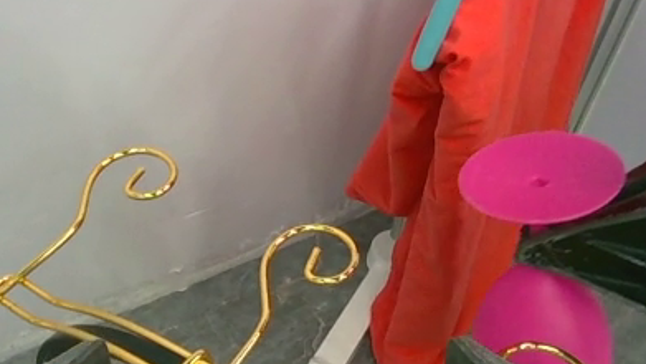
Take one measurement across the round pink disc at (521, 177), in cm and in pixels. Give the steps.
Actual size ≈ 7.4 cm
Opposite edges: (460, 177), (625, 177)
Size in the image = 625 − 460 = 165 px
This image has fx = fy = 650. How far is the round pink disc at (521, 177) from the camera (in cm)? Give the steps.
Distance from the camera = focal length × actual size ÷ size in the image = 650 × 7.4 ÷ 165 = 29.2 cm
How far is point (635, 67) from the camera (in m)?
0.818
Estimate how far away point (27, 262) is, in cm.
54.3
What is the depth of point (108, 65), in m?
0.461
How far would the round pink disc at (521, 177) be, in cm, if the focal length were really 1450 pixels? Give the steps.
Distance from the camera = focal length × actual size ÷ size in the image = 1450 × 7.4 ÷ 165 = 65.0 cm
